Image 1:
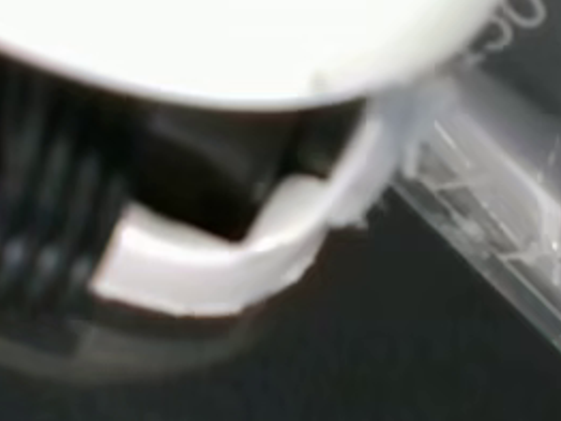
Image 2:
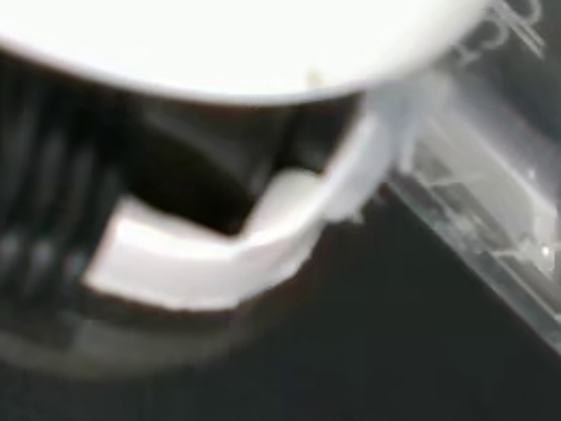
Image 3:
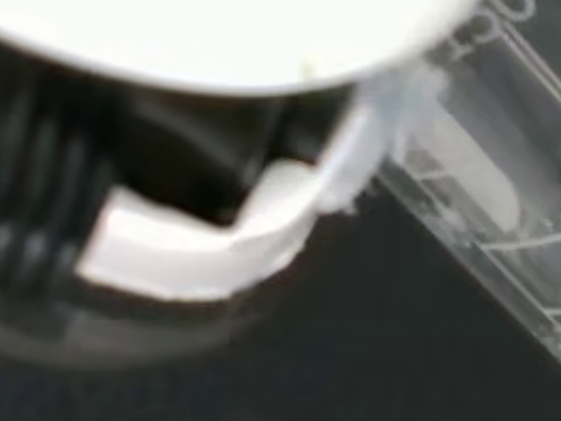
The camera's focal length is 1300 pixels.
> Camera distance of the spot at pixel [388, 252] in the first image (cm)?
25.1 centimetres
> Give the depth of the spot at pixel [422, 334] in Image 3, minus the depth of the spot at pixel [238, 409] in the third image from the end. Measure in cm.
3.8 centimetres
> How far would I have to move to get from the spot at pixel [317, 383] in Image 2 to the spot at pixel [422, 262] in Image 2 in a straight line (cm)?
3.2 centimetres
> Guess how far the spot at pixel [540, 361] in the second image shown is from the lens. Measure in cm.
26.5 centimetres
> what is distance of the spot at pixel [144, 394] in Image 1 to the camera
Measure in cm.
24.8 centimetres
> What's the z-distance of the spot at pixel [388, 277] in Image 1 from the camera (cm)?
25.1 centimetres
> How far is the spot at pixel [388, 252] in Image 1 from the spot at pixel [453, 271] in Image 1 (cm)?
1.3 centimetres
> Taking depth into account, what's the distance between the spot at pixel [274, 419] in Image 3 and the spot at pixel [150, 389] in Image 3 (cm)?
2.8 centimetres
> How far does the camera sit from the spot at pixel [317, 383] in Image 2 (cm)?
26.0 centimetres
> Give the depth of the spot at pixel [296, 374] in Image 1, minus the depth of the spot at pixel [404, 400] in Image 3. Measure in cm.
-3.8 centimetres
